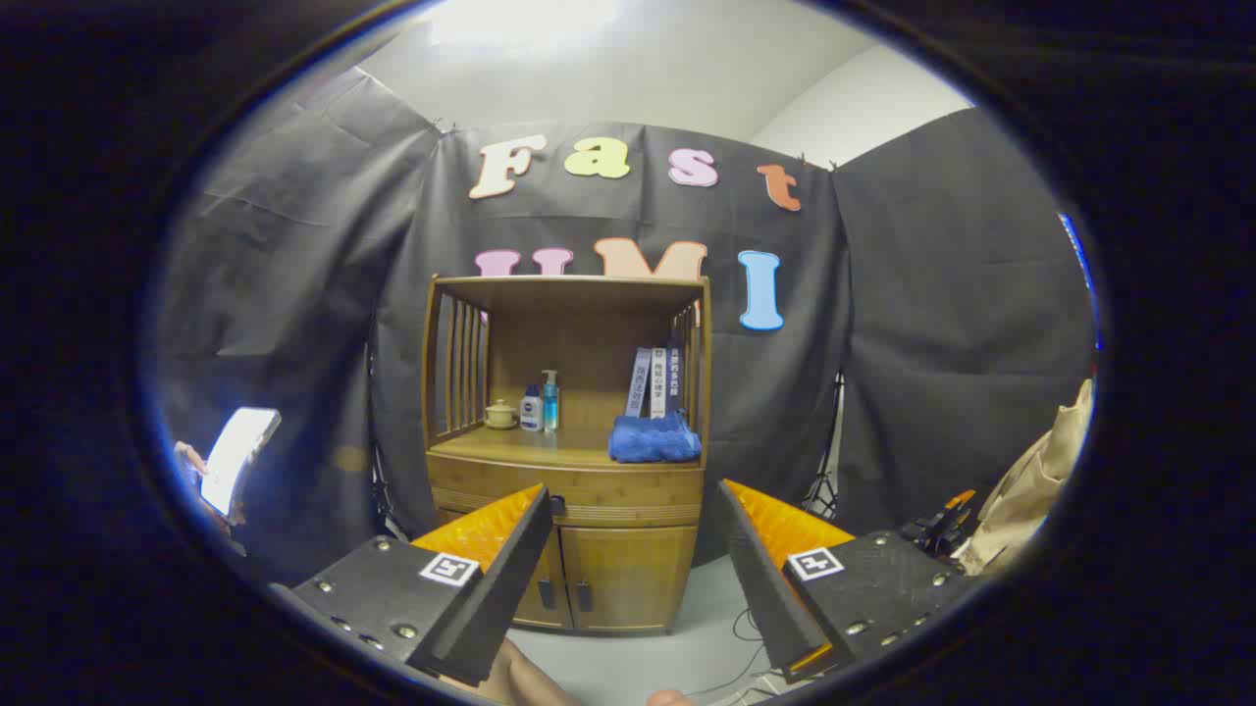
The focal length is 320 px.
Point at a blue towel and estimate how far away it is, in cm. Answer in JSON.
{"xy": [648, 439], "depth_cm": 58.4}
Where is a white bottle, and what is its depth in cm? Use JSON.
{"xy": [530, 408], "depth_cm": 82.9}
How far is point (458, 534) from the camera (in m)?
0.087
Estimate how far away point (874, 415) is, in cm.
94.4
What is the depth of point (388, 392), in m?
0.777
